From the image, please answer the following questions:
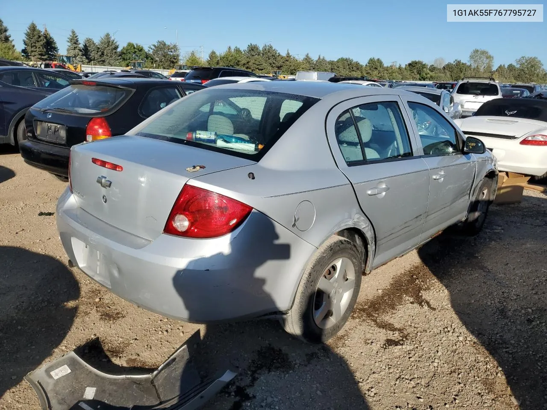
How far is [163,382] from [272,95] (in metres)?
1.98

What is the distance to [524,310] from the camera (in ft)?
11.5

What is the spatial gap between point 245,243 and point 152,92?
4076 mm

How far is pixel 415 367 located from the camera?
9.05ft

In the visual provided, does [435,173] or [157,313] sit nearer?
[157,313]

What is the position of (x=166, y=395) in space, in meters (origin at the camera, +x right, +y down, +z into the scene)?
(-0.58, 1.04, 2.34)

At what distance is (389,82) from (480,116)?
1991 cm

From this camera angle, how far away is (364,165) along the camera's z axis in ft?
9.62

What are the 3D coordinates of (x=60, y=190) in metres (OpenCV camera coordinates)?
(-2.87, -0.20, 5.80)

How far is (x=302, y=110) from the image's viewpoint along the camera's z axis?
2.76 meters

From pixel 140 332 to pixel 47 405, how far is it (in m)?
0.82

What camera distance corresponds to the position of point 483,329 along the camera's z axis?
3227mm

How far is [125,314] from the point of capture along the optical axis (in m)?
3.14

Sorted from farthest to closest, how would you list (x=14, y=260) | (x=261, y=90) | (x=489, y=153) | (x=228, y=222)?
(x=489, y=153) → (x=14, y=260) → (x=261, y=90) → (x=228, y=222)

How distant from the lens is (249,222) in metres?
2.17

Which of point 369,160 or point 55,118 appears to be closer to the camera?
point 369,160

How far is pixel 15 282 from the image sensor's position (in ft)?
11.2

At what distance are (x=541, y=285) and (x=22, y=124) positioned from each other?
296 inches

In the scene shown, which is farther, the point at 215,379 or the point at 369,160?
the point at 369,160

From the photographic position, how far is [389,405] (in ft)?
7.97

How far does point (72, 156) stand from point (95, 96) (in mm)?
2742

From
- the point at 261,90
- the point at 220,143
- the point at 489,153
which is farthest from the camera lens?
the point at 489,153

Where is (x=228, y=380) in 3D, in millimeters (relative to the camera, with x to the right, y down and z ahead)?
(-241, 947, 2328)
